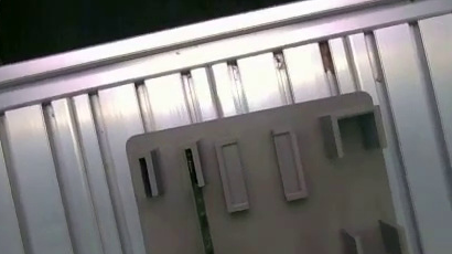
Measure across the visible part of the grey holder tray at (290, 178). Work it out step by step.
Real size ≈ 20.4 cm
Edge pixels: (146, 242), (389, 194)
Size in the image = √((389 − 146)² + (242 − 194)²) = 248 px
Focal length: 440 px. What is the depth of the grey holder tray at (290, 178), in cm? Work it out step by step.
Distance from the camera = focal length × real size ÷ size in the image = 440 × 20.4 ÷ 248 = 36.2 cm
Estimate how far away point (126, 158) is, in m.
0.366
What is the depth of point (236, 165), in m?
0.351
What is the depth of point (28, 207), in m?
0.363
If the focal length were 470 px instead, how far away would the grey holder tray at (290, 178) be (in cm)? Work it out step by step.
Distance from the camera = focal length × real size ÷ size in the image = 470 × 20.4 ÷ 248 = 38.7 cm
